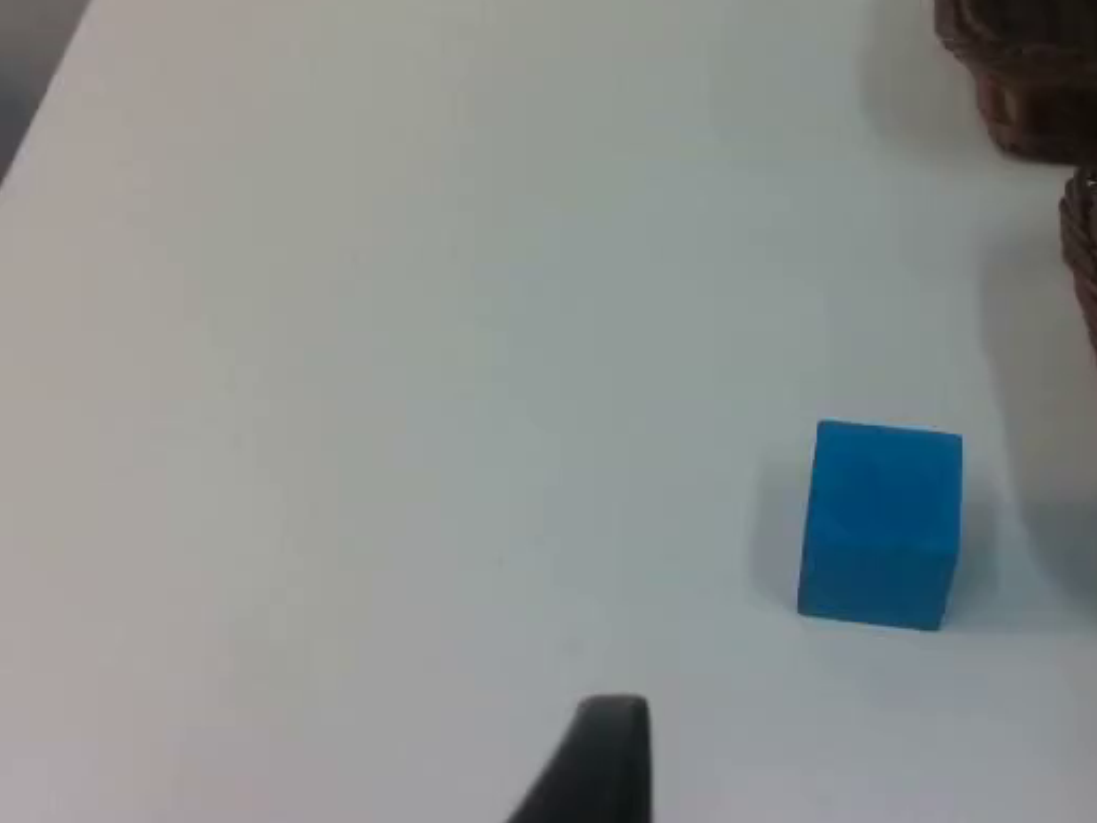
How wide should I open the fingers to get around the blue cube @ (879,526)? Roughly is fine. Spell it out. Five centimetres
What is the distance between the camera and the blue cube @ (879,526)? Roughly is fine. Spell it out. Forty-two centimetres
